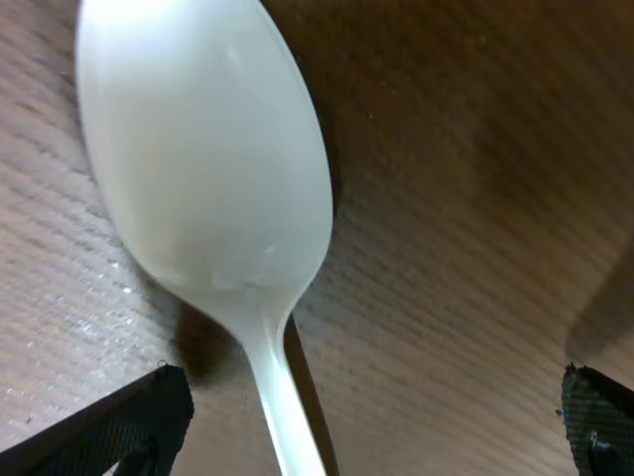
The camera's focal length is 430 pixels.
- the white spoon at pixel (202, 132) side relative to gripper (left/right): left
